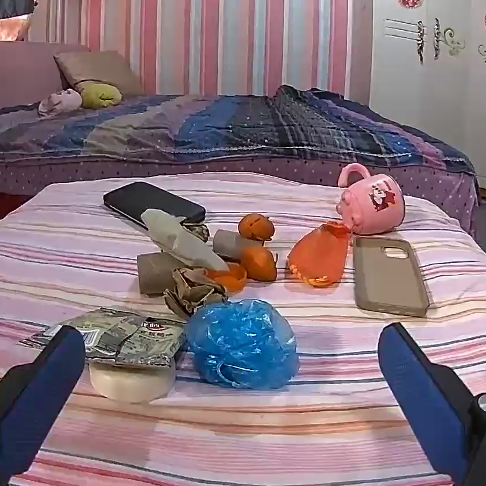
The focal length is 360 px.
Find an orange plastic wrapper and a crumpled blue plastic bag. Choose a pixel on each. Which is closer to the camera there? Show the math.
Orange plastic wrapper: at (317, 257), depth ~ 39.6 cm
Crumpled blue plastic bag: at (241, 344), depth ~ 21.5 cm
Comparison: 21.5 < 39.6
Closer to the camera: crumpled blue plastic bag
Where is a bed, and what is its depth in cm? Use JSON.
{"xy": [201, 137], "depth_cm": 106.7}
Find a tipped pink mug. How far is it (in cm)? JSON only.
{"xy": [372, 202], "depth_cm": 43.2}
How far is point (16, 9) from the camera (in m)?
1.603
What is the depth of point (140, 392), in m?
0.205
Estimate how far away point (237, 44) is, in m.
2.658
